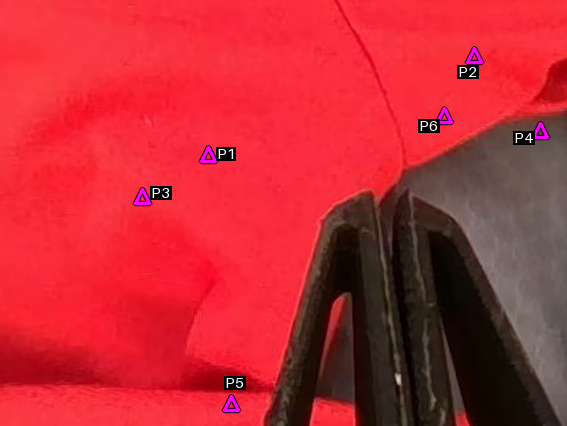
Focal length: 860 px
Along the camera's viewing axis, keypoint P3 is 8.2 in out.
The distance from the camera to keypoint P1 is 8.2 in.
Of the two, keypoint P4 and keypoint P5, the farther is keypoint P4.
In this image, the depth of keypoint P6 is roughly 8.0 in.
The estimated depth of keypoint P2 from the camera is 7.9 in.
